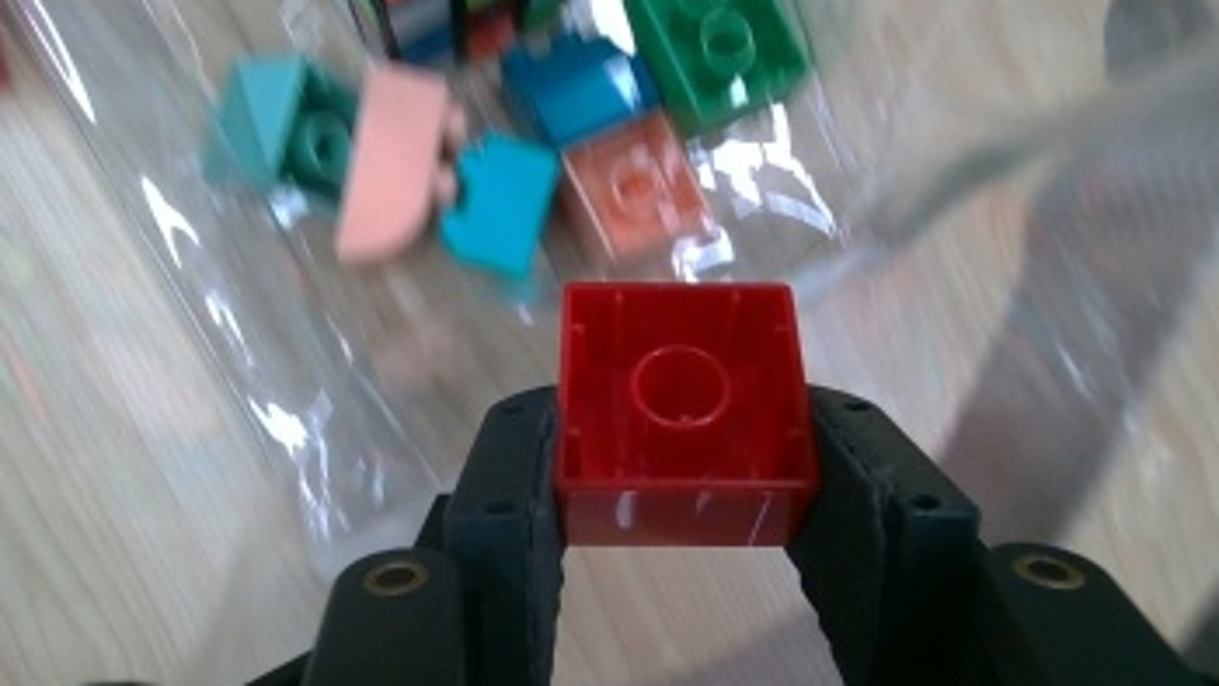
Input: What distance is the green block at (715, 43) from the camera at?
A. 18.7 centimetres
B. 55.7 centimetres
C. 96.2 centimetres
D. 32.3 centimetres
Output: A
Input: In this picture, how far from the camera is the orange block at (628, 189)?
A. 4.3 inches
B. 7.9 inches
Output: B
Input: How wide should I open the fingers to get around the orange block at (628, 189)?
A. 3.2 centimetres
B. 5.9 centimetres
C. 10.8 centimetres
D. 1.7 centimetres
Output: A
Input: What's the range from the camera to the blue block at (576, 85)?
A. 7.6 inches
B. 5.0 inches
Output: A
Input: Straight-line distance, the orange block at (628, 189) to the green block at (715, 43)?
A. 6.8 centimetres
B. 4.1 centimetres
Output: B
